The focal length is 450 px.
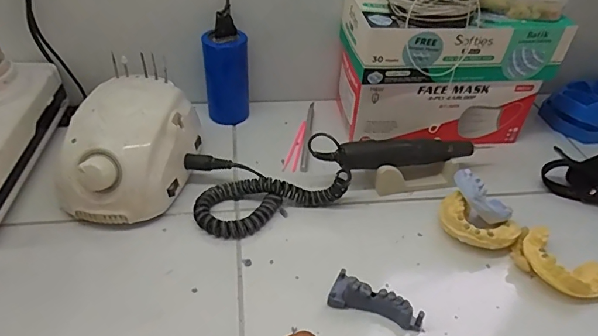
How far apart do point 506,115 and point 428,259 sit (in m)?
0.21

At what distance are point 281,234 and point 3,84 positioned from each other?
29.3cm

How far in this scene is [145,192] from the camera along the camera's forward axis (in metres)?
0.39

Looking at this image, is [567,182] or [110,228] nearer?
[110,228]

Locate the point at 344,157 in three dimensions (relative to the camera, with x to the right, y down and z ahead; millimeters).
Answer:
(44, -10, 428)

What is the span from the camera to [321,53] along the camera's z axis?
599mm

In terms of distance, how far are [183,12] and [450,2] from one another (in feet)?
1.23

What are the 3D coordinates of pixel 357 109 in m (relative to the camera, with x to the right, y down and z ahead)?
(0.062, -0.062, 0.477)

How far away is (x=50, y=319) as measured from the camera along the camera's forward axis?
0.34 metres

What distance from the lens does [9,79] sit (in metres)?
0.42

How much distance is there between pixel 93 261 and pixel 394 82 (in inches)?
12.70

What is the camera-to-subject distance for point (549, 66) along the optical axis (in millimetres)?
459

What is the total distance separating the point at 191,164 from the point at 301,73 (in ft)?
0.77

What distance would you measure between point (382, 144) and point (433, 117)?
0.09 meters

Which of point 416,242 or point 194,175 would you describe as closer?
point 416,242

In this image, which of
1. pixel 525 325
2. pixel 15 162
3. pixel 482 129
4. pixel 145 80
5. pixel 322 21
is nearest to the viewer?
pixel 525 325

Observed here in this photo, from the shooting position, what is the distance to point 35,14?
1.492 ft

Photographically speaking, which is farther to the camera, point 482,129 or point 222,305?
point 482,129

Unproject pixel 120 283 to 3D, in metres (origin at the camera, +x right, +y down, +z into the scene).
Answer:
(-0.144, 0.092, 0.359)

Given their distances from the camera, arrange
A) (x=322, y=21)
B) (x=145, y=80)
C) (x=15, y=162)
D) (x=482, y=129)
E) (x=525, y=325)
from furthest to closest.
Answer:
(x=322, y=21) → (x=482, y=129) → (x=145, y=80) → (x=15, y=162) → (x=525, y=325)

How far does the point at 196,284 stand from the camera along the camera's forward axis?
14.20 inches

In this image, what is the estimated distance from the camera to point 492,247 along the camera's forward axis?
1.277 feet

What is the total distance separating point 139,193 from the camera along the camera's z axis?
386mm
